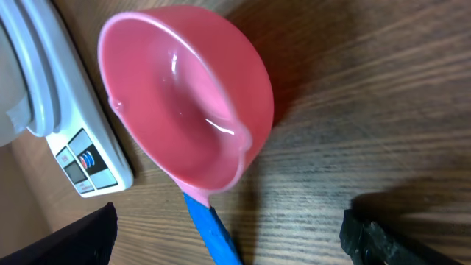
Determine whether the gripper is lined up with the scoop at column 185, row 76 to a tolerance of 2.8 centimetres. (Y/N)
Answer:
N
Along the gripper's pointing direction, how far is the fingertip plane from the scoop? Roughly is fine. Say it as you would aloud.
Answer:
four centimetres
